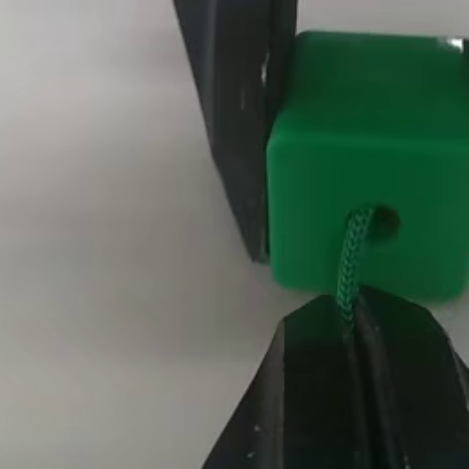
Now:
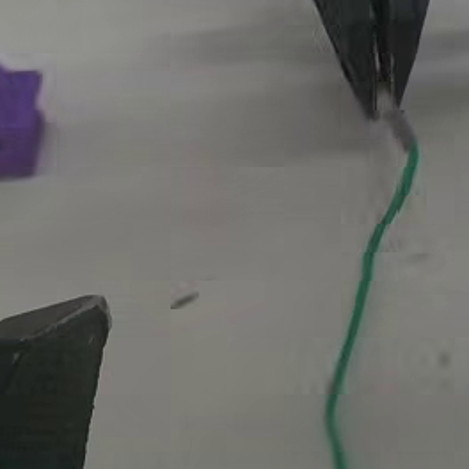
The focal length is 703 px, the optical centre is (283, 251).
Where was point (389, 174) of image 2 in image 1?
hidden
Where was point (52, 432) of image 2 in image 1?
on the gripper
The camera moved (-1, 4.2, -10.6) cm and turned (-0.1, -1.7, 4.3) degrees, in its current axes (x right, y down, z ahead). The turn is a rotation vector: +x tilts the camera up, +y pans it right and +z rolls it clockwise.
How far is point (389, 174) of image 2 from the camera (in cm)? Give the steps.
In image 1: hidden, so can't triangulate
Estimated depth ~ 21.2 cm
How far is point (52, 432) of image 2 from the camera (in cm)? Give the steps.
In image 1: it moves with the camera, so can't triangulate
Estimated depth ~ 8.0 cm
